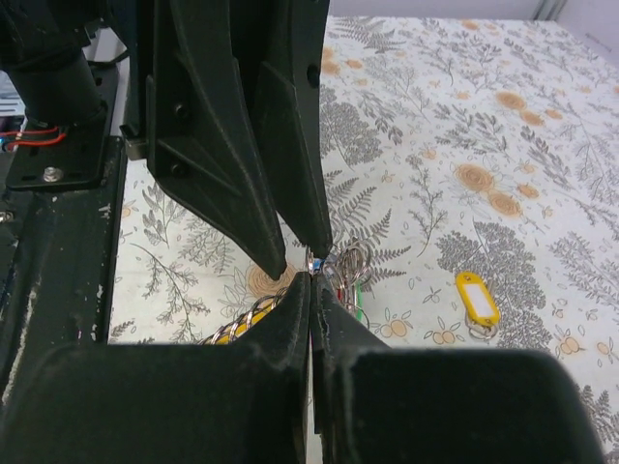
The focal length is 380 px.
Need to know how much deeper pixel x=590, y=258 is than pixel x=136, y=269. 5.5 cm
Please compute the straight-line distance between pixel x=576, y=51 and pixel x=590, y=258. 45.8 cm
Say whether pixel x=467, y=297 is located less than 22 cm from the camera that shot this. nope
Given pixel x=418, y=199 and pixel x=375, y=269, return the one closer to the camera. pixel x=375, y=269
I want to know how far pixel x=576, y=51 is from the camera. 60.7 cm
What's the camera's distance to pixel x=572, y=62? 58.1 cm
